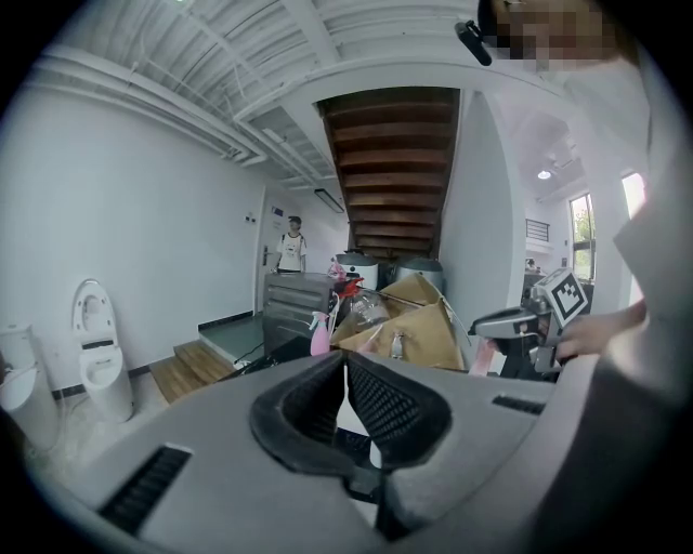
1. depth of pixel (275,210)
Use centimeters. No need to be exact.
It's 272 cm away.
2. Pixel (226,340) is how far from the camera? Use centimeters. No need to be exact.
About 158 cm from the camera.
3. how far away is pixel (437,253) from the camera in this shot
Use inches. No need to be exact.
100 in or so.
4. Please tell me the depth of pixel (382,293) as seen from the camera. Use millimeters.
Pixel (382,293) sits about 1121 mm away.
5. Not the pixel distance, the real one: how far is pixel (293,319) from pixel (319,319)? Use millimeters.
Roughly 396 mm in a straight line.
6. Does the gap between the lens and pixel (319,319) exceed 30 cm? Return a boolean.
True
